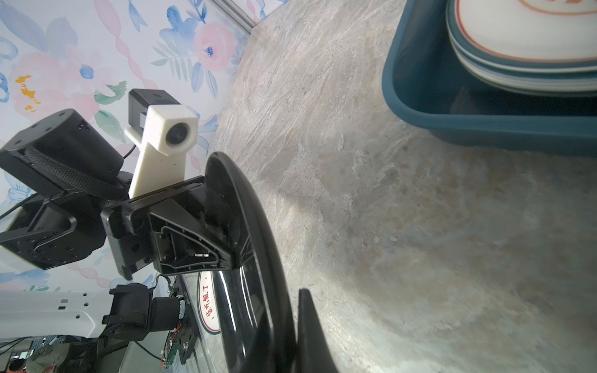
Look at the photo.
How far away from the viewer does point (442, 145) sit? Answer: ~186 millimeters.
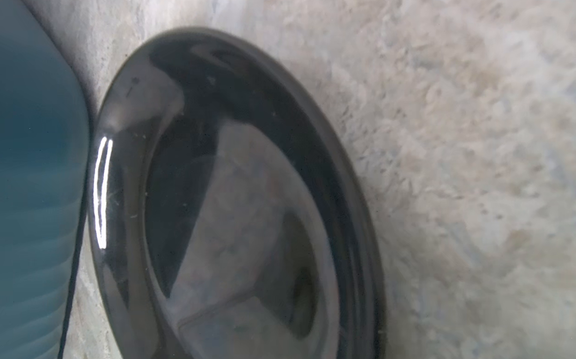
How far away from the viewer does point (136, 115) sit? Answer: ~142 millimeters.
